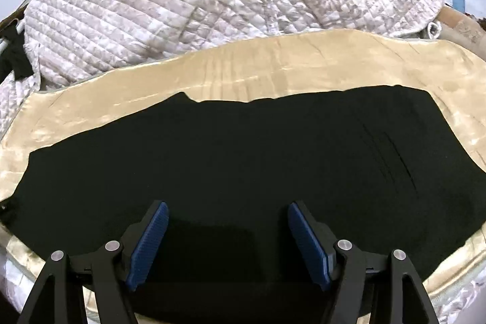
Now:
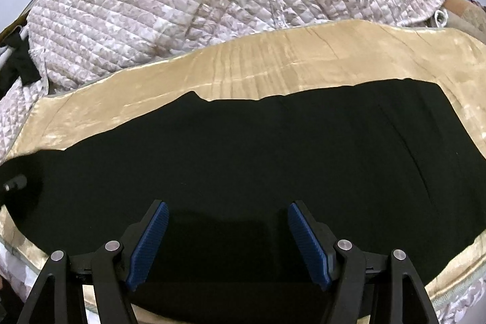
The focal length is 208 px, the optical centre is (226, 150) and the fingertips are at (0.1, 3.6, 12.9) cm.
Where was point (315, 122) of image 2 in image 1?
[303, 125]
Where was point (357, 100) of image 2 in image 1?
[347, 105]
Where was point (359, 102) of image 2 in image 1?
[349, 107]
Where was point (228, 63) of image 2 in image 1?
[220, 67]
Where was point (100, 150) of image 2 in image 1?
[90, 147]
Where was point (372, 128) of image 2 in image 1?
[360, 132]
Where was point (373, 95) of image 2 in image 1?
[363, 100]
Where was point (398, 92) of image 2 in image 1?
[388, 98]
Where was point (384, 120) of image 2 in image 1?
[372, 124]
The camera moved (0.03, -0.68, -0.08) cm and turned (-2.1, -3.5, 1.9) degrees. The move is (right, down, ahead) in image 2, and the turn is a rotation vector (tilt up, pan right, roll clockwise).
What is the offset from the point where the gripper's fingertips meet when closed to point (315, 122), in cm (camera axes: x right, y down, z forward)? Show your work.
Match in image 1: (303, 125)
Lens distortion: small
Corrected for the turn = (303, 125) rotated by (2.1, 3.5, -1.9) degrees = (317, 114)
Parallax in y = 114 - 122 = -8 px, too small to triangulate
Depth by eye ≈ 16.4 cm
Right of the camera ≈ 7.5 cm
Down from the camera ≈ -2.4 cm
From the fingertips = (right, down, depth) - fingertips = (7.5, -2.4, 16.4) - (0.1, 3.6, 12.9) = (7.4, -6.0, 3.5) cm
Between the fingers? no
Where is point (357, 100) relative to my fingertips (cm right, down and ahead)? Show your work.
Match in image 1: (347, 105)
Lens distortion: too large to triangulate
Depth by eye ≈ 16.2 cm
Right of the camera ≈ 12.3 cm
Down from the camera ≈ -4.6 cm
From the fingertips = (right, down, depth) - fingertips = (12.3, -4.6, 16.2) - (0.1, 3.6, 12.9) = (12.2, -8.2, 3.3) cm
Between the fingers? no
